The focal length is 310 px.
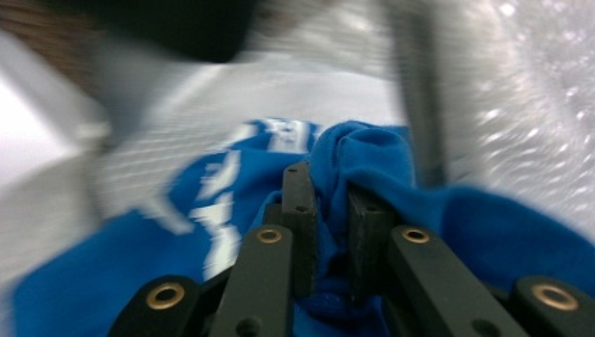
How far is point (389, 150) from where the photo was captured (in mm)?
93

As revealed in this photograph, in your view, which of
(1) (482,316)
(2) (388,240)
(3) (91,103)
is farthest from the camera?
(3) (91,103)

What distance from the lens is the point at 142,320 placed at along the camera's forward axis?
0.168 ft

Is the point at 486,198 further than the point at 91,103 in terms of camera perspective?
No

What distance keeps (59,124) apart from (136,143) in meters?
0.060

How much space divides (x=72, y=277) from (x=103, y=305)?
0.068 ft

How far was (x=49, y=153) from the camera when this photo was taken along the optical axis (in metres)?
0.184

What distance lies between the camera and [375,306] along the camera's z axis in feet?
0.273

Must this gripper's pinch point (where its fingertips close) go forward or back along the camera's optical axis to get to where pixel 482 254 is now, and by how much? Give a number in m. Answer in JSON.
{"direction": "back", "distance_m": 0.028}

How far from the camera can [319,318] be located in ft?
0.278

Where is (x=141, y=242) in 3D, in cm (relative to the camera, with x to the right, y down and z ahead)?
(-8.0, 3.8, 15.7)

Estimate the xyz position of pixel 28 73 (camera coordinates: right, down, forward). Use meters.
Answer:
(-0.211, -0.076, 0.239)

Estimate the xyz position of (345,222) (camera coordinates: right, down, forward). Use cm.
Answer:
(1.4, 1.5, 8.7)

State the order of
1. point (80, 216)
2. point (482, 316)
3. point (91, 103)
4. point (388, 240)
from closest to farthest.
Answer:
point (482, 316), point (388, 240), point (80, 216), point (91, 103)

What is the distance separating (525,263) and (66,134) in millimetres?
243

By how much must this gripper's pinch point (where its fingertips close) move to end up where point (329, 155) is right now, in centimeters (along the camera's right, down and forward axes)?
(0.1, -1.3, -1.5)

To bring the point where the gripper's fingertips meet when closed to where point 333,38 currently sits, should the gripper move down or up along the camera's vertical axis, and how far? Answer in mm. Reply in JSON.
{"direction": "up", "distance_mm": 118}

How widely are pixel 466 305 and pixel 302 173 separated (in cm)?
6.2

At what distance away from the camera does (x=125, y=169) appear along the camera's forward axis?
0.178m

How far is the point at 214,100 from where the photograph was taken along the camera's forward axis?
212mm

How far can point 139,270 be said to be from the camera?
0.461 feet

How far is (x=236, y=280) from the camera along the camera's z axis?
0.058 meters

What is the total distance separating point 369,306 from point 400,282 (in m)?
0.017

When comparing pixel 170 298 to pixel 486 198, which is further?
pixel 486 198

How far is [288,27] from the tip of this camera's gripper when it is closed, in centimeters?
20.4

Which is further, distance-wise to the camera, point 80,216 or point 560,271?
point 80,216

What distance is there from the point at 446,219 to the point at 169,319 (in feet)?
0.241
